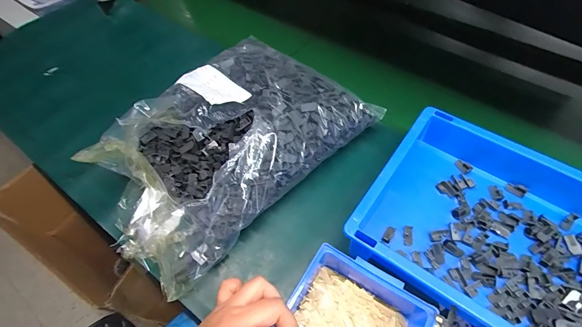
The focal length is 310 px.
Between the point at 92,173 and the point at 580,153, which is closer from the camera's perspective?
the point at 92,173

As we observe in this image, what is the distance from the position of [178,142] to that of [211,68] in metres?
0.106

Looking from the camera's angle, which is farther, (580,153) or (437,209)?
(580,153)

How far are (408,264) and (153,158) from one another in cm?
33.4

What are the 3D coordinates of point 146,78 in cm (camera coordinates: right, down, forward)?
(-28.4, -16.8, 61.2)

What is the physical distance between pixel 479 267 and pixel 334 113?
24.4 centimetres

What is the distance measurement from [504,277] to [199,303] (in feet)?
1.095

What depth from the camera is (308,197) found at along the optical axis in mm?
414

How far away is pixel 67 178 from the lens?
45.2cm

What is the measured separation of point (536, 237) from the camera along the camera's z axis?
35.2cm

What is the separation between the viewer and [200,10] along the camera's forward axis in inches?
27.90

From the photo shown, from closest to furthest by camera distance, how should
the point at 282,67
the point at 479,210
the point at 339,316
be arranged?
the point at 339,316, the point at 479,210, the point at 282,67

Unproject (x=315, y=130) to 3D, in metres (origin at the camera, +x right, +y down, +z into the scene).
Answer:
(0.031, -0.043, 0.402)

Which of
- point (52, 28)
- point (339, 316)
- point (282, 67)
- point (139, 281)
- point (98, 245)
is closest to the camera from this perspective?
point (339, 316)

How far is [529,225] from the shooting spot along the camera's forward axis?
0.360 m

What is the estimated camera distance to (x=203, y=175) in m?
0.400

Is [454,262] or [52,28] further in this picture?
[52,28]

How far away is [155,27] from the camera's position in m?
0.680

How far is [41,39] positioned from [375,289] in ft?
2.488

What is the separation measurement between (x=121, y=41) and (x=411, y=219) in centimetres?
65.0

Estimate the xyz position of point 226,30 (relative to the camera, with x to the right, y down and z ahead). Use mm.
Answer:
(-141, -291, 682)

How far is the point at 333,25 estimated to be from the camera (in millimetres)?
638

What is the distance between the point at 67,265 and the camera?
0.730 meters
